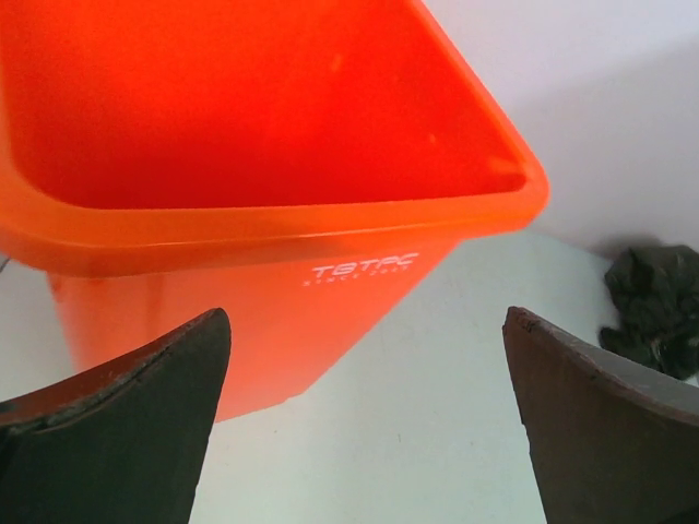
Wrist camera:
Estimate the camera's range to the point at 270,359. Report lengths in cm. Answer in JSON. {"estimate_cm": 37.3}
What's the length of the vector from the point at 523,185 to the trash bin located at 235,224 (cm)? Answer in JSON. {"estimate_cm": 18.7}
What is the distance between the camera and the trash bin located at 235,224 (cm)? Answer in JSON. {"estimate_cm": 18.8}
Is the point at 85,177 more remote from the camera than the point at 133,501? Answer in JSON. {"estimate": true}
